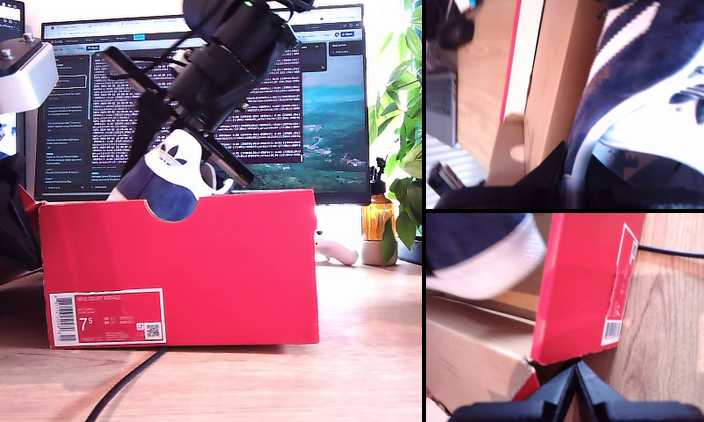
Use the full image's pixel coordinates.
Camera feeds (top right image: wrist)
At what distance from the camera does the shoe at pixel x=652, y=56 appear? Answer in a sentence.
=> Seen from the camera, the shoe at pixel x=652, y=56 lies at a depth of 60 mm.
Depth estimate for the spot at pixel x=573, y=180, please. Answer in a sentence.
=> The distance from the camera to the spot at pixel x=573, y=180 is 87 mm.
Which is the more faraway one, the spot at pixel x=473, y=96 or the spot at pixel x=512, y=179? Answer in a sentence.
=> Of the spot at pixel x=473, y=96 and the spot at pixel x=512, y=179, the camera is farther from the spot at pixel x=473, y=96.
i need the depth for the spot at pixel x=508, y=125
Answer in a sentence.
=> The spot at pixel x=508, y=125 appears at a camera distance of 327 mm.
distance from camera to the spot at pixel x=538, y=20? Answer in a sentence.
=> Seen from the camera, the spot at pixel x=538, y=20 lies at a depth of 315 mm.
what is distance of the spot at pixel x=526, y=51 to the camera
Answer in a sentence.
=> The spot at pixel x=526, y=51 has a depth from the camera of 327 mm.
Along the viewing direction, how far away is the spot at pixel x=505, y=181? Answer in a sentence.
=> From where the picture was taken, the spot at pixel x=505, y=181 is about 212 mm away.
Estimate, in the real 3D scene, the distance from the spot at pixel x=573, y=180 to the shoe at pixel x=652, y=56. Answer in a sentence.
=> As the crow flies, the spot at pixel x=573, y=180 to the shoe at pixel x=652, y=56 is 60 mm.
